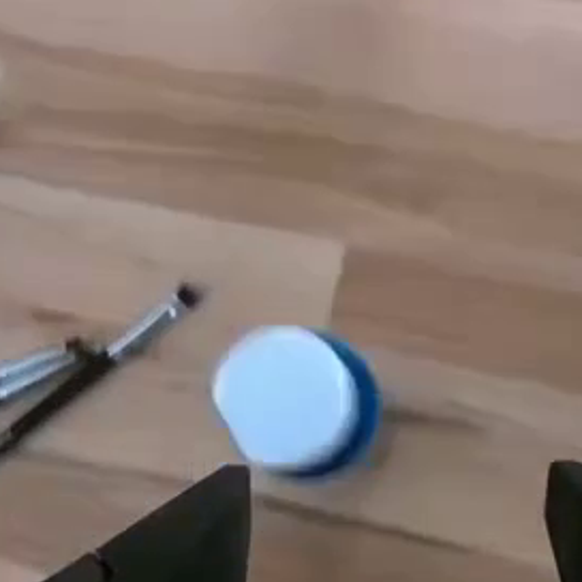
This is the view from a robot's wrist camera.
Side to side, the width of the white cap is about 1.0 inches.
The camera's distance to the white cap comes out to 5.2 inches.
